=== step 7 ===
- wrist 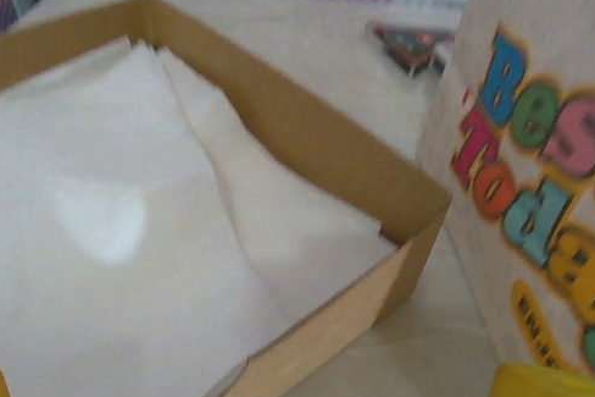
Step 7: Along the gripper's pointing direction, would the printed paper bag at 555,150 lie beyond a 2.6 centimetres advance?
Yes.

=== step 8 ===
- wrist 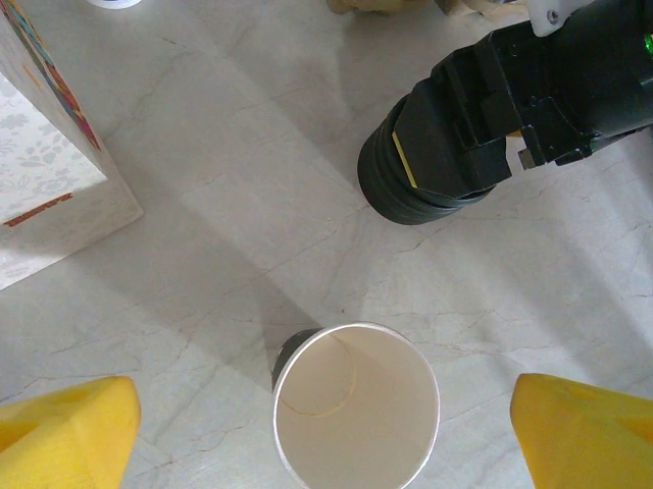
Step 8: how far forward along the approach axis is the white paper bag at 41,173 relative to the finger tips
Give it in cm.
~9 centimetres.

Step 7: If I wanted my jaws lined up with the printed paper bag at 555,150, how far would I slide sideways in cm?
Right: 9 centimetres.

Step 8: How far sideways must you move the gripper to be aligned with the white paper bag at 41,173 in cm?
Left: 11 centimetres.

